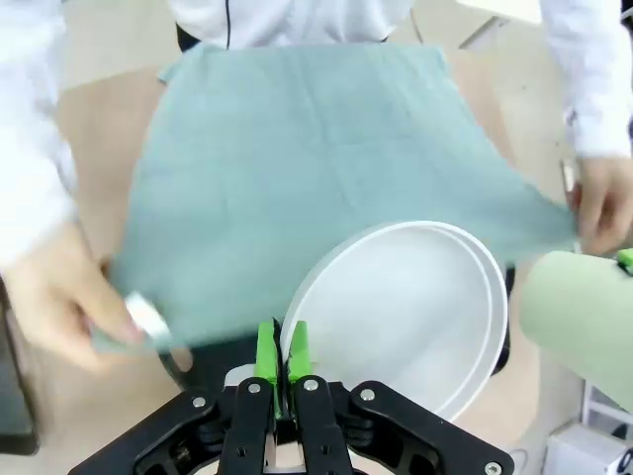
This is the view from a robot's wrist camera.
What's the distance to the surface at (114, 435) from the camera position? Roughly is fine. Roughly 34 centimetres.
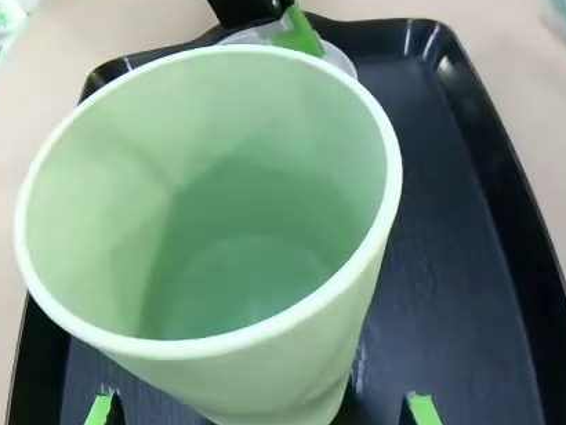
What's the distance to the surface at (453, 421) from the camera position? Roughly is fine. Roughly 22 centimetres.
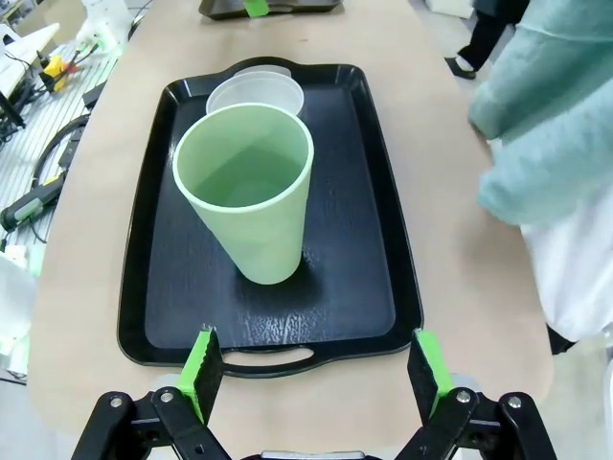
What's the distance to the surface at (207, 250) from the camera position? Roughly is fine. Roughly 35 centimetres.
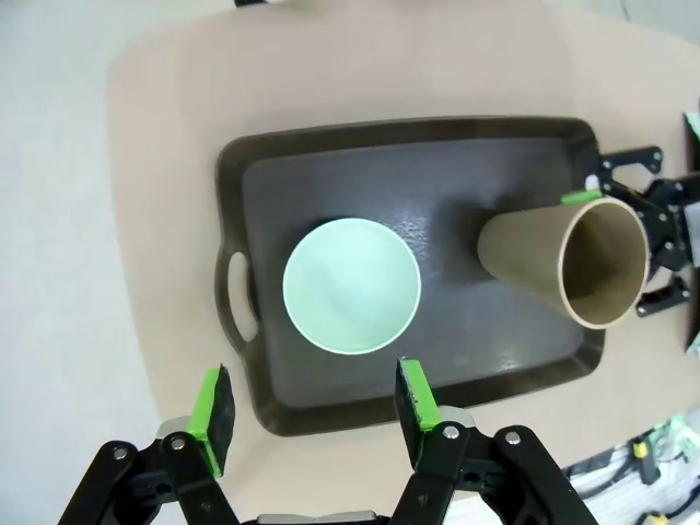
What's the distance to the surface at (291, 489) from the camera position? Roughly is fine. Roughly 41 centimetres.
